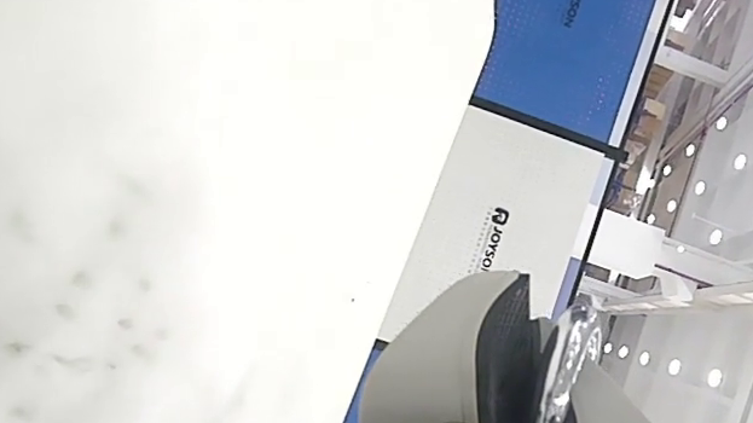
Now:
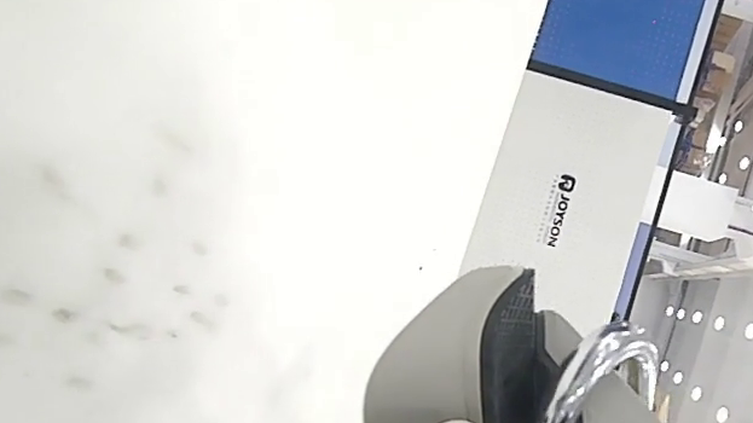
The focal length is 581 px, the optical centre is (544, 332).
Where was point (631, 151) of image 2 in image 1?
[564, 188]
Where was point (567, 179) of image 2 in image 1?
[501, 212]
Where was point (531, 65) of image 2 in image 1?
[473, 101]
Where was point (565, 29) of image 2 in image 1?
[505, 68]
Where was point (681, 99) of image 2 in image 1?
[613, 142]
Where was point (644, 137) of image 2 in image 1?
[578, 175]
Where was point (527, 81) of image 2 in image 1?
[468, 116]
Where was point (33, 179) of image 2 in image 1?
[5, 222]
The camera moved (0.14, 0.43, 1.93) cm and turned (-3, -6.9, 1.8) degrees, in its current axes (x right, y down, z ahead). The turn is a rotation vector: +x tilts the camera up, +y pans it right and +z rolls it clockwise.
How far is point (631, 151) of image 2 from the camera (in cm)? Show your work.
In image 1: (564, 188)
Lens distortion: small
Corrected for the turn = (564, 188) rotated by (3, 6.9, -1.8) degrees = (630, 152)
Shift in x = 630 - 631 = -1 px, too small to triangulate
Estimated depth ≈ 316.8 cm
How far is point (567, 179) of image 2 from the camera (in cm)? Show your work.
In image 1: (501, 212)
Lens distortion: small
Corrected for the turn = (501, 212) rotated by (3, 6.9, -1.8) degrees = (567, 180)
Shift in y = 180 - 179 = 1 px, too small to triangulate
Estimated depth ≈ 320.4 cm
